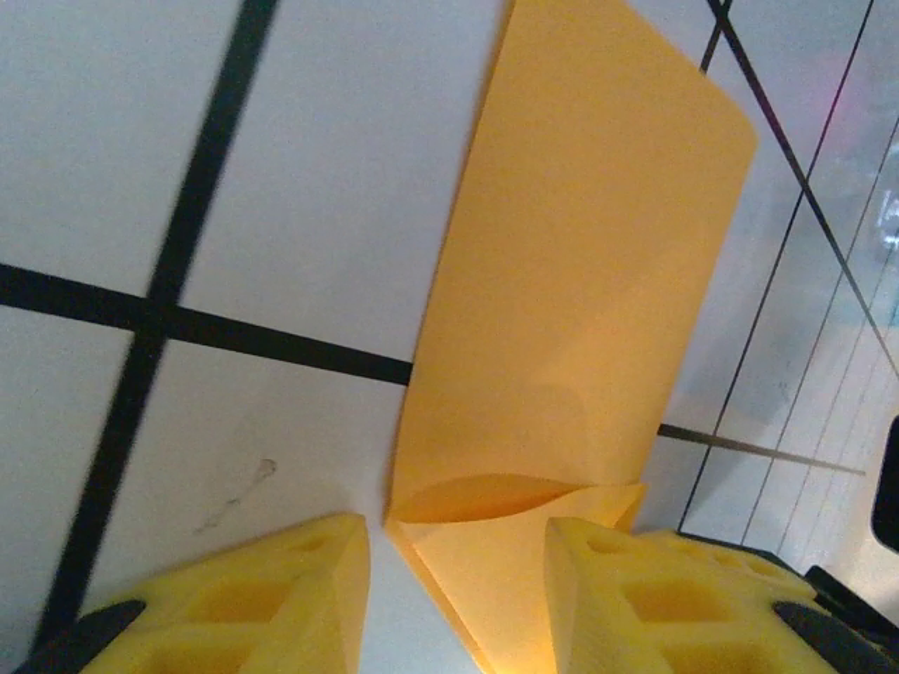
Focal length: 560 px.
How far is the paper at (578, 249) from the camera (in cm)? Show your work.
Physical span ≈ 13.5 cm
Endpoints: (457, 631), (649, 27)
Apparent span = √((649 - 457)² + (631 - 27)²) = 634 px
Distance from the camera = focal length · physical span / apparent span = 560 · 13.5 / 634 = 11.9 cm
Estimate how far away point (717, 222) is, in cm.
15.9
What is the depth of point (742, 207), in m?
0.169
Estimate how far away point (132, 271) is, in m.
0.061
